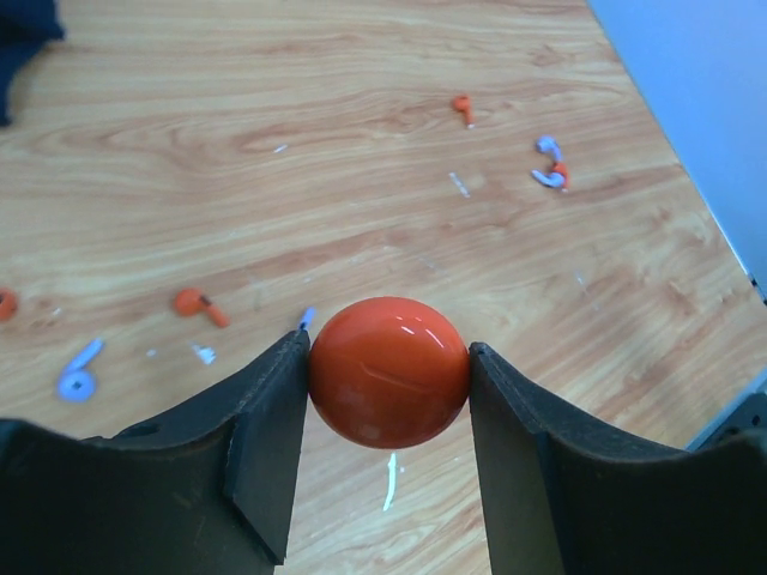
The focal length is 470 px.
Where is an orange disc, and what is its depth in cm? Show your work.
Position in the image: (387, 359)
Opposite edges: (310, 373), (467, 373)
Size in pixels = 467 − 310 = 157 px
Actual size ≈ 4.5 cm
Depth = focal length × actual size ÷ size in pixels = 470 × 4.5 ÷ 157 = 13.5 cm
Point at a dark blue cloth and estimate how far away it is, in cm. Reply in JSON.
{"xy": [25, 41], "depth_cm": 27.1}
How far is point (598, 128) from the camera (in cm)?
54.4
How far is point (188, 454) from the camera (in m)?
0.064
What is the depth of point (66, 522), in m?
0.046
